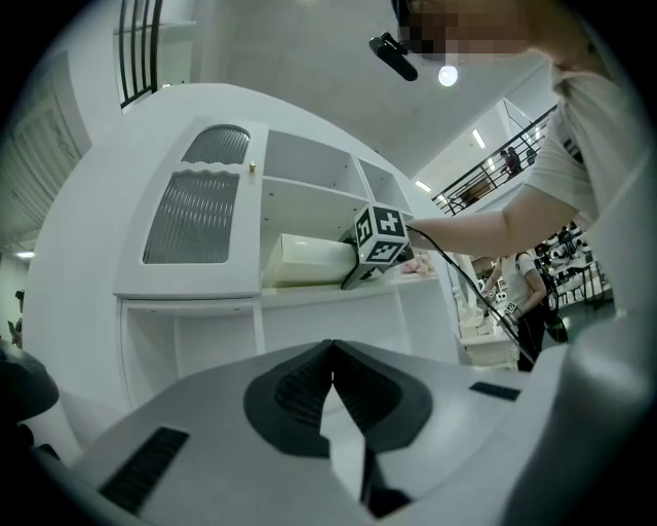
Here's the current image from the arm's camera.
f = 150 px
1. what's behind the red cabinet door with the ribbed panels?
the cabinet door with the ribbed panels is white, not red, and you can't make out what's behind it.
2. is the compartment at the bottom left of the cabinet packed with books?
no, that compartment looks empty.
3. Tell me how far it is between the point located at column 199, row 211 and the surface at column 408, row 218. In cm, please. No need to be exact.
78
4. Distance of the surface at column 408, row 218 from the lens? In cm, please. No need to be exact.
68
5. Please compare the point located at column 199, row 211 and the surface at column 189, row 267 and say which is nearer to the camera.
surface at column 189, row 267
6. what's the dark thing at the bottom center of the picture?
it's a pair of black gripper jaws.
